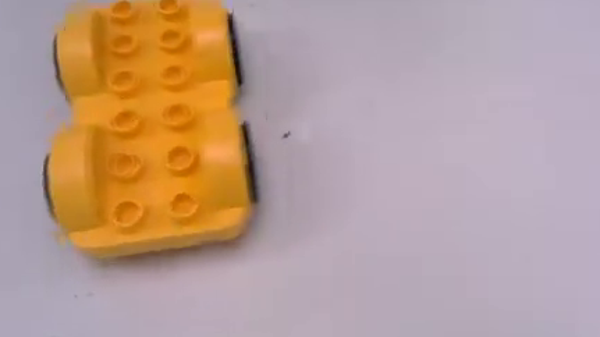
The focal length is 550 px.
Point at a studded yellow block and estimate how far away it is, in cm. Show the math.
Pixel: (148, 171)
Edges: (56, 137), (236, 112)
Apparent span = sqrt((236 - 56)^2 + (137 - 112)^2) = 182 px
Physical span: about 5.2 cm
Depth = focal length * physical span / apparent span = 550 * 5.2 / 182 = 15.7 cm
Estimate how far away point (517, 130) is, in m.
0.21
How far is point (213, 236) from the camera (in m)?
0.16
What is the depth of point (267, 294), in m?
0.17
